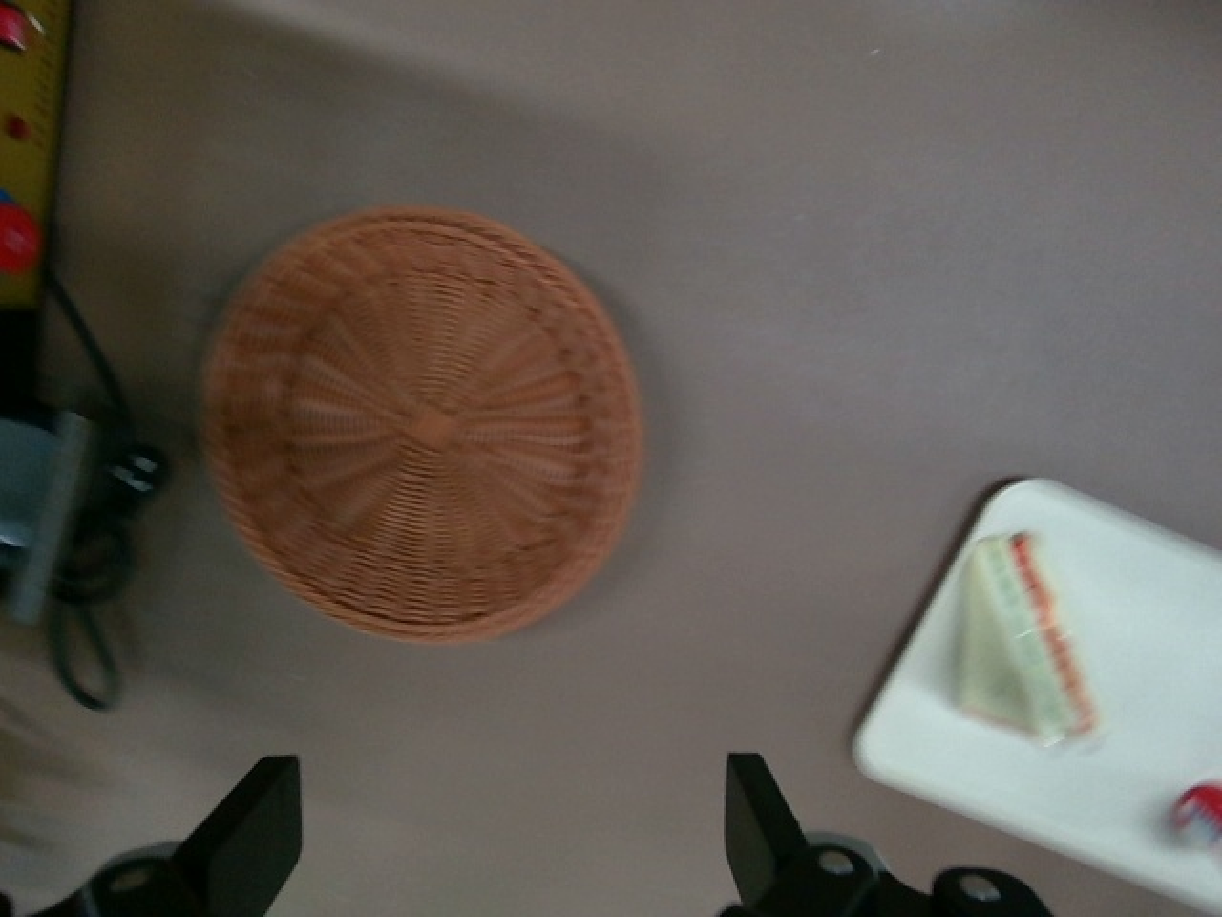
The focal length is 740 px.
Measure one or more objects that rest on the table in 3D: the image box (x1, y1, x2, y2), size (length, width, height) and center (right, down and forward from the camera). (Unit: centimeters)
- brown wicker basket: [206, 208, 642, 642], [28.1, 28.0, 5.1], [-12.4, -2.0, 51.6] cm

